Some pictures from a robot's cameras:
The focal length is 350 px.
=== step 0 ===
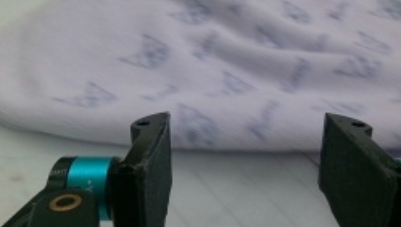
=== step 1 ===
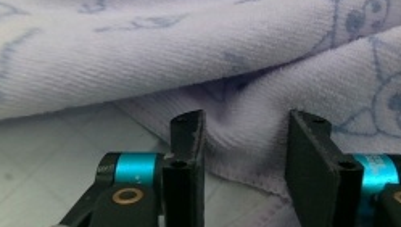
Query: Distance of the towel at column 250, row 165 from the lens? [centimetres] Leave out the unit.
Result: 9.2
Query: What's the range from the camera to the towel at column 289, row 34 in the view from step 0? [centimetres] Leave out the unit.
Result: 24.1
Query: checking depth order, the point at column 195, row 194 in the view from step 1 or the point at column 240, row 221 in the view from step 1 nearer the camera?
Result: point at column 195, row 194 in the view from step 1
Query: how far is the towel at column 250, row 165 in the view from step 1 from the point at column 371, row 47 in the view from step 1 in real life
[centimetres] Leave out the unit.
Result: 4.5
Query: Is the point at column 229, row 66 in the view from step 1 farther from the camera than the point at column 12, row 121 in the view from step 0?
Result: No.
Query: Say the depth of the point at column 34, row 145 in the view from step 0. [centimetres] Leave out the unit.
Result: 18.4
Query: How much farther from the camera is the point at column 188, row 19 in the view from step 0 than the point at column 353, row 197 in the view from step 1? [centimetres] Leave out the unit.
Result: 18.1
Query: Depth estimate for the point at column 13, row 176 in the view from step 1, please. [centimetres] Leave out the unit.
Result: 10.6
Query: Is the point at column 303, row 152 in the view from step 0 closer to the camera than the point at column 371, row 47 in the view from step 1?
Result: No.
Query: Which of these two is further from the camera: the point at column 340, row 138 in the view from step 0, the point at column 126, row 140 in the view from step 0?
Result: point at column 126, row 140 in the view from step 0
